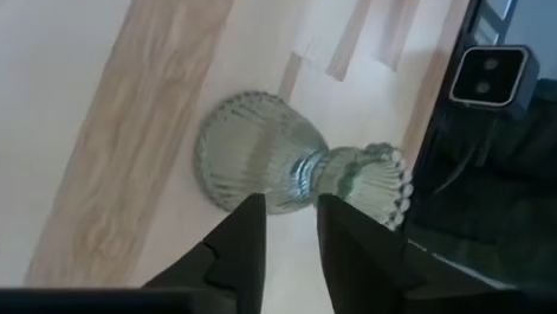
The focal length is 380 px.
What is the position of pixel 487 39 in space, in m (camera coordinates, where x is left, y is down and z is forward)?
(-0.175, -0.099, 0.326)

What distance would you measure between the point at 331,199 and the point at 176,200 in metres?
0.11

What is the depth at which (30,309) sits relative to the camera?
3.4cm

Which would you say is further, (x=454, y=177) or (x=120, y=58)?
(x=454, y=177)

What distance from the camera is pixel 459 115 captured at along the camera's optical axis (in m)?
0.29

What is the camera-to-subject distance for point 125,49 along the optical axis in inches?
6.49

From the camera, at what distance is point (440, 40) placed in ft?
0.96

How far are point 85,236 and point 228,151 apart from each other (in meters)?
0.08

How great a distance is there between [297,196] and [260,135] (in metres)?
0.04

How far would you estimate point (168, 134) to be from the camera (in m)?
0.18

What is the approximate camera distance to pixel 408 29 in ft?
0.88

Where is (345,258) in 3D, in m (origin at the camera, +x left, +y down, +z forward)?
(-0.014, 0.022, 0.082)

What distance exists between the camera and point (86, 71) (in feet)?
0.52

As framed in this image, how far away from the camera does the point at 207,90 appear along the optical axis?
0.621 ft

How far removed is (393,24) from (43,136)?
22.0 cm

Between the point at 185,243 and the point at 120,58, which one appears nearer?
the point at 120,58

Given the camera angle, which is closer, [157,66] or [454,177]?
[157,66]
